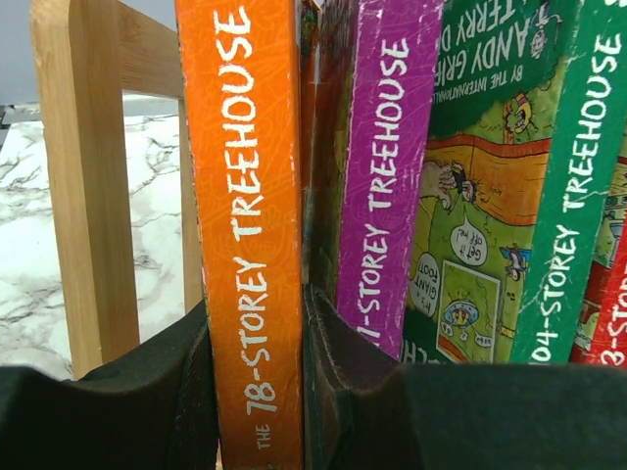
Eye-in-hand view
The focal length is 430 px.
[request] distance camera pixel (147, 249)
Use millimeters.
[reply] 345 mm
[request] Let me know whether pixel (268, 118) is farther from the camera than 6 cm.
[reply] Yep
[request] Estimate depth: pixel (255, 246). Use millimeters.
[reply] 91 mm
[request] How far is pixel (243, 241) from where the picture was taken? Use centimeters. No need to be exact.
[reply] 9 cm
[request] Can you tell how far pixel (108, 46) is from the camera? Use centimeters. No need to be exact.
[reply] 13 cm
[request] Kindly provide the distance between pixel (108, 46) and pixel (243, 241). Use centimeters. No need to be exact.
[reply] 9 cm
